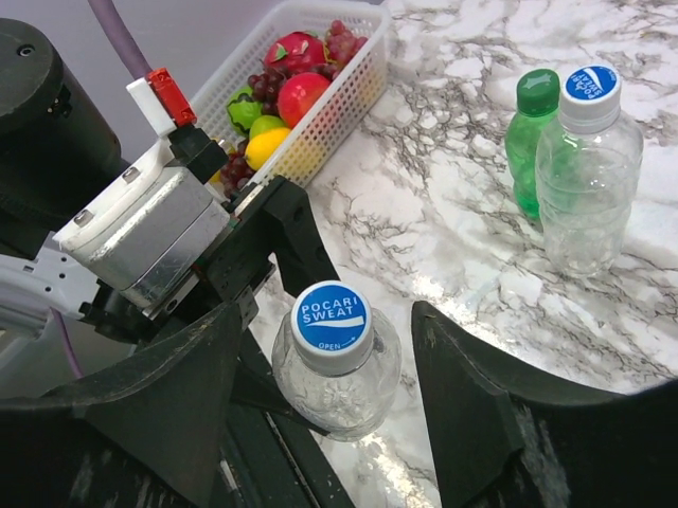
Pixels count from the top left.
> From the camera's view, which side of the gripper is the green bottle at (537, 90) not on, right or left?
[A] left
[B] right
A
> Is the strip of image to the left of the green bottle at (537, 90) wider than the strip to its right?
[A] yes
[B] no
A
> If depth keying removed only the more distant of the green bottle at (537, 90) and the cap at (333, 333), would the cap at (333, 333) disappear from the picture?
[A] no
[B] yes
A
